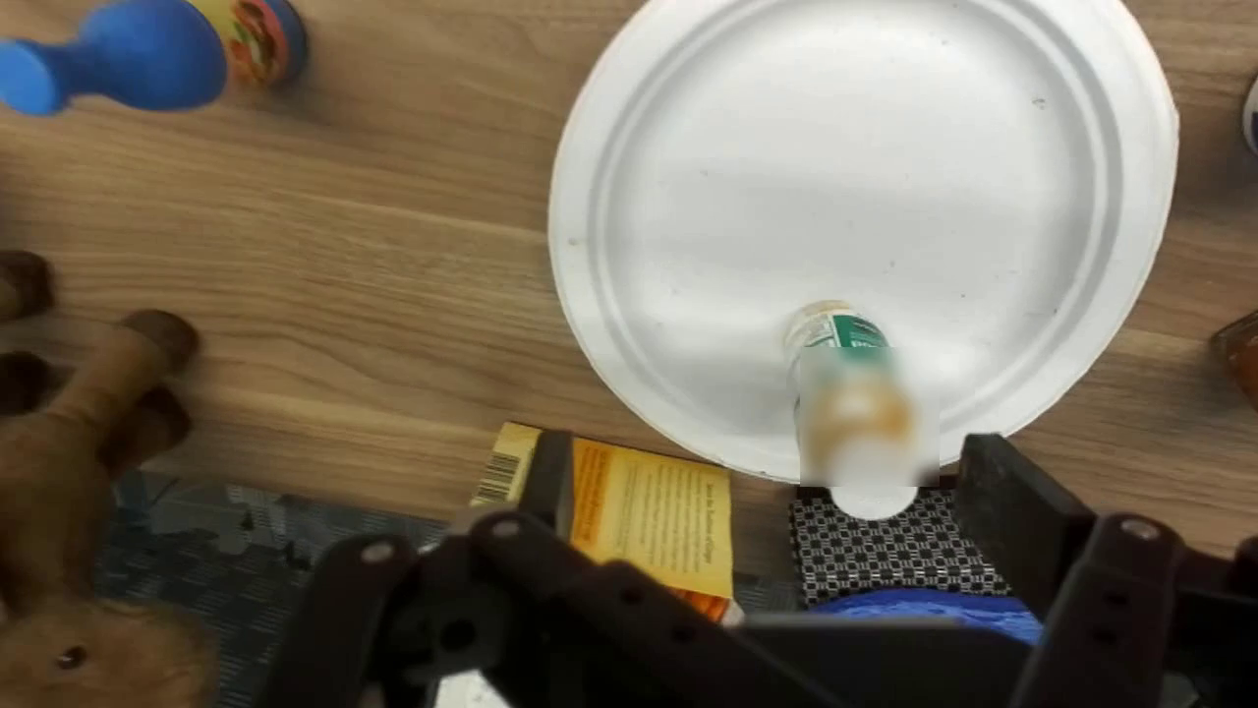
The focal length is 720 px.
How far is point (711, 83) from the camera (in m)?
0.255
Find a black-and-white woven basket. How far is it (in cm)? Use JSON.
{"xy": [884, 556], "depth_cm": 29.7}
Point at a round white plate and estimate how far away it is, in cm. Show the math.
Pixel: (845, 147)
Edges: (550, 259), (1154, 259)
Size in pixels = 1154 - 550 = 604 px
Real size ≈ 21.7 cm
Depth = focal length * real size / size in pixels = 720 * 21.7 / 604 = 25.9 cm
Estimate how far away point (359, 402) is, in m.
0.351
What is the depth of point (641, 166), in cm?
27.1
